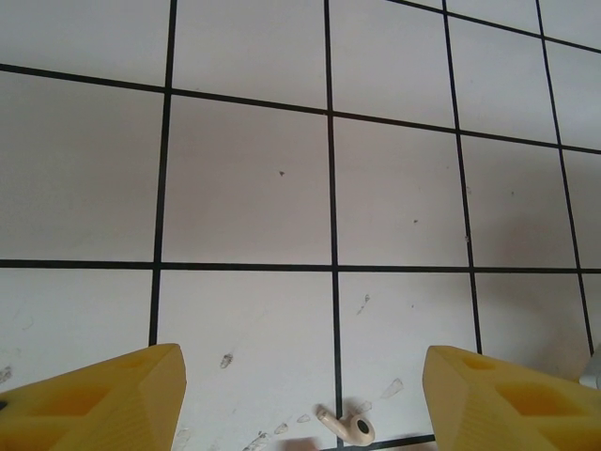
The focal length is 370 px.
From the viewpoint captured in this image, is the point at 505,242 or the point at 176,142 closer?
the point at 176,142

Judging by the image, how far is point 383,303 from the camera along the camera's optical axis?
226 mm

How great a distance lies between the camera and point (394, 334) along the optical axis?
225 mm

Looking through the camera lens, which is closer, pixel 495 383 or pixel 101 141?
pixel 495 383

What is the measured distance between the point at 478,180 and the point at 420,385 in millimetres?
147

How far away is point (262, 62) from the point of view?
9.18 inches

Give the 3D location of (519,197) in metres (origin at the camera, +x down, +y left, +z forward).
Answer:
(-0.022, -0.165, 0.275)

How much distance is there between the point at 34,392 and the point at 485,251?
0.854ft

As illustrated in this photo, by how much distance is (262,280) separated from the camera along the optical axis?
8.17 inches

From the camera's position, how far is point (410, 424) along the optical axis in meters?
0.217

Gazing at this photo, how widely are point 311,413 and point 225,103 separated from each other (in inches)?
7.22

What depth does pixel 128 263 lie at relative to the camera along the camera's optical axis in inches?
7.44

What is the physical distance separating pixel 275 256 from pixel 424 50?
0.193m

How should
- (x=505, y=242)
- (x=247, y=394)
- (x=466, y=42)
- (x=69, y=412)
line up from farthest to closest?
(x=466, y=42), (x=505, y=242), (x=247, y=394), (x=69, y=412)

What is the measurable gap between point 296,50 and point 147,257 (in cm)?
16.0

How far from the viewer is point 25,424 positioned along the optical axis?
59mm

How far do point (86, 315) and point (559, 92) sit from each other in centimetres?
38.2

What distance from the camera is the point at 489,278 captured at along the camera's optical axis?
0.831 feet

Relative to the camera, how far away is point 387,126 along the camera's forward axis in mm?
252

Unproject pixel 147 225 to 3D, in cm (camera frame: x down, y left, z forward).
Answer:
(-0.1, 8.0, 19.5)

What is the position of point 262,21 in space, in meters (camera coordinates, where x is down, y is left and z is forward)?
(-0.133, 0.023, 0.239)

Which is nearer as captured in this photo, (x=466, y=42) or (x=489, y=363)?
(x=489, y=363)

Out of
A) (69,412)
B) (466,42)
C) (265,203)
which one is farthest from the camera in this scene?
(466,42)
